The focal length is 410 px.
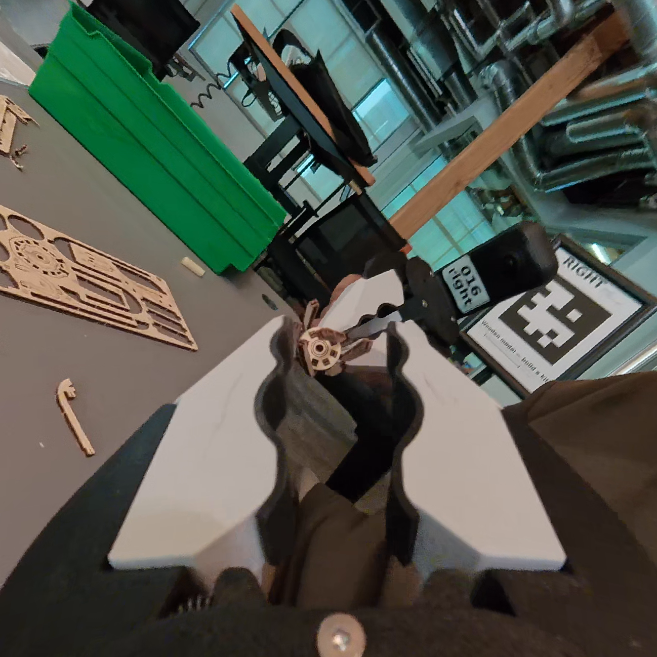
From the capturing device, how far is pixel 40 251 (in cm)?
28.3

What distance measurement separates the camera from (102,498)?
71 mm

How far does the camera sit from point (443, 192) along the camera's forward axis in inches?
112.15

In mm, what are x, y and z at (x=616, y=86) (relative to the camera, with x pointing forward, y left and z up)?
(2331, -1618, 1320)

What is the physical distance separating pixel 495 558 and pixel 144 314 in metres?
0.32

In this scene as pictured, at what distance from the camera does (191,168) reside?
1.601 ft

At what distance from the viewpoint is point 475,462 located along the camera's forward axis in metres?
0.08

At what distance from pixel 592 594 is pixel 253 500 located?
0.178ft

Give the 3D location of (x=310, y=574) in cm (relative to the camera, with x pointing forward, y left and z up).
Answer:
(23.3, 1.0, -15.1)

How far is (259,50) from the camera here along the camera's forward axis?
1.58m

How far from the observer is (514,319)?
2.806 feet

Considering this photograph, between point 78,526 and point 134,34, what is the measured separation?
11.669 ft

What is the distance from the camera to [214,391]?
0.323 feet

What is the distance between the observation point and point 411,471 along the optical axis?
0.244ft

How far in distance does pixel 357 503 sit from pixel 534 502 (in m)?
0.46

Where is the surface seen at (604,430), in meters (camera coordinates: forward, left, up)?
(0.284, -0.204, -0.078)
